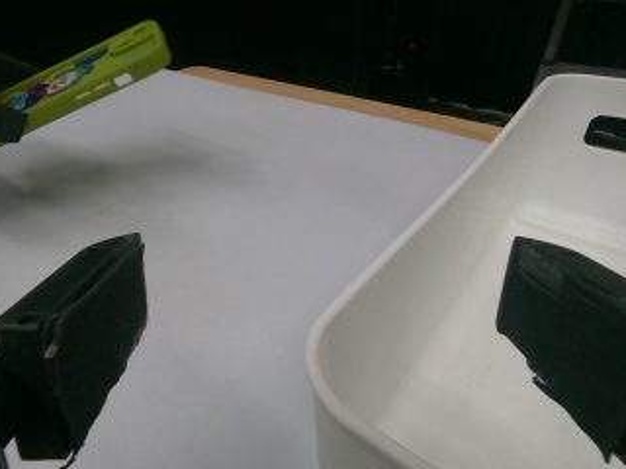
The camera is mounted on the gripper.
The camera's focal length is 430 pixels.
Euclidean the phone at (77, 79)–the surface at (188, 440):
0.249 m
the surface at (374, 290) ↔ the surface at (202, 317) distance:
0.136 m
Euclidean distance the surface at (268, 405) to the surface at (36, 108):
0.241 m
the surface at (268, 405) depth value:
0.189 m
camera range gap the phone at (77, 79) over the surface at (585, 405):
0.205 m
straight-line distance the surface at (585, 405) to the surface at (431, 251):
0.087 m
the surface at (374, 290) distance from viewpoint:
0.123 m
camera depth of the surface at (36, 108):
0.265 m
